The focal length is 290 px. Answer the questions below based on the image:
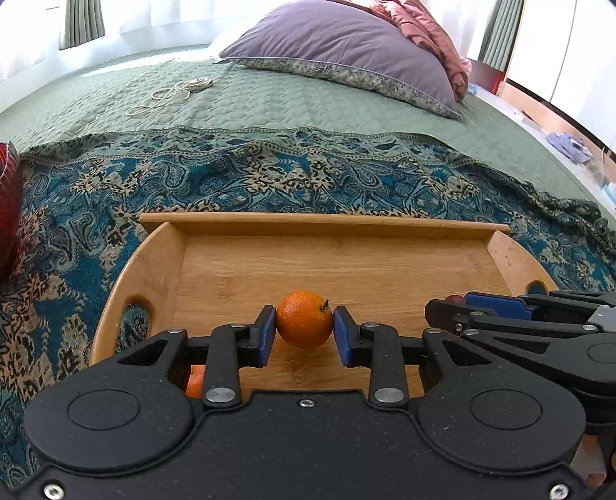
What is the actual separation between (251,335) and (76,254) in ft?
0.649

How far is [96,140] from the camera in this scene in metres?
0.333

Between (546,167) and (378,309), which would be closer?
(378,309)

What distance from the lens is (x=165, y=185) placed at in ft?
0.907

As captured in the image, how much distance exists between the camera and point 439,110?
610 millimetres

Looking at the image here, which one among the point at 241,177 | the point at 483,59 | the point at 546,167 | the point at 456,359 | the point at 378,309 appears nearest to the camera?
the point at 456,359

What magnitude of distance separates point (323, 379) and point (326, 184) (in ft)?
0.660

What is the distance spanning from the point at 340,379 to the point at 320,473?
0.130 m

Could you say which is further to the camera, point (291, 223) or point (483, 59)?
point (483, 59)

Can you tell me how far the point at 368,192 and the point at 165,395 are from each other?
0.289 meters

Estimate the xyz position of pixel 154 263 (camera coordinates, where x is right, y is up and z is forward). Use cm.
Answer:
(-10.6, -1.5, 18.0)

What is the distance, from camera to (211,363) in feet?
0.243

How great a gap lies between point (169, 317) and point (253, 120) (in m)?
0.347

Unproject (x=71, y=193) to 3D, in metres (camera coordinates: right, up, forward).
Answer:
(-0.275, 0.057, 0.248)

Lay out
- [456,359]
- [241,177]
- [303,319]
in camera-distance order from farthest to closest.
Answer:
[241,177], [303,319], [456,359]

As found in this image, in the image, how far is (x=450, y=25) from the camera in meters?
1.043

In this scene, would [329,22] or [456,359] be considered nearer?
[456,359]

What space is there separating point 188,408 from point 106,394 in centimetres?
2.2

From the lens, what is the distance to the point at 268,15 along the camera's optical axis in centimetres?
65.4

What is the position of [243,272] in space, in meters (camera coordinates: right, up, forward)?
(-0.046, -0.022, 0.207)

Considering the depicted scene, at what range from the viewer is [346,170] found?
326mm

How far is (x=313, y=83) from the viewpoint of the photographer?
24.90 inches

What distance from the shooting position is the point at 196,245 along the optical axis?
0.710 feet
